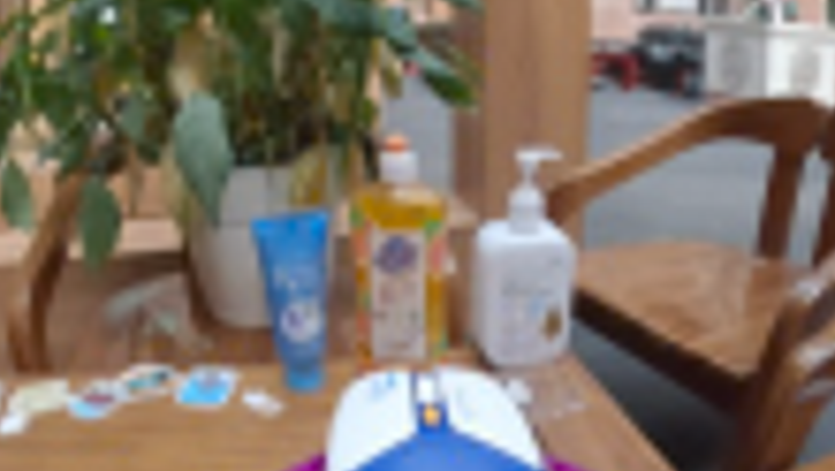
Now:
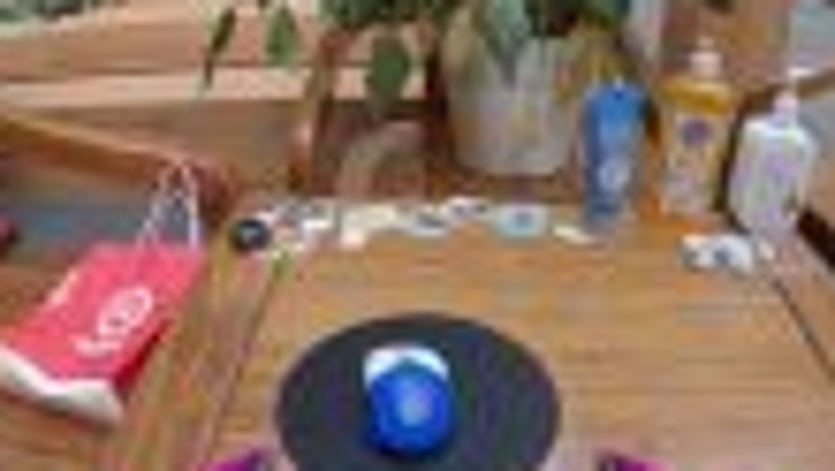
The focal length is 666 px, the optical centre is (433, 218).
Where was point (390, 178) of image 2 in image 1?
[135, 341]
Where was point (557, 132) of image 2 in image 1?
hidden
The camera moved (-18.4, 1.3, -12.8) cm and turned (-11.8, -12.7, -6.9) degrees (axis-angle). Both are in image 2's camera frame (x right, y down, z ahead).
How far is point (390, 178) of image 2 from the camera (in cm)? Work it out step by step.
In image 1: (135, 341)
Lens distortion: too large to triangulate
Estimated depth ≈ 122.8 cm
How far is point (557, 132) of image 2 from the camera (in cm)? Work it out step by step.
In image 1: hidden, so can't triangulate
Estimated depth ≈ 115.6 cm
